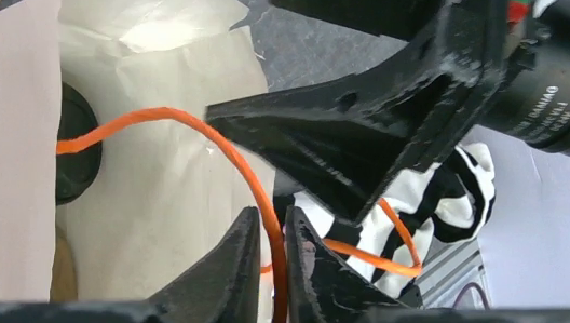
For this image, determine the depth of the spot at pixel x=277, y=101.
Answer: 17.7 cm
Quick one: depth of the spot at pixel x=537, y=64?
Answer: 15.6 cm
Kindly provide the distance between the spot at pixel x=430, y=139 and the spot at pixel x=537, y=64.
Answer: 4.8 cm
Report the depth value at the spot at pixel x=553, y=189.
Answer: 75.4 cm
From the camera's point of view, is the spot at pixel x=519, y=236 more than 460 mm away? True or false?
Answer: True
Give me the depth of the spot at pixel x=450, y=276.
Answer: 81.5 cm
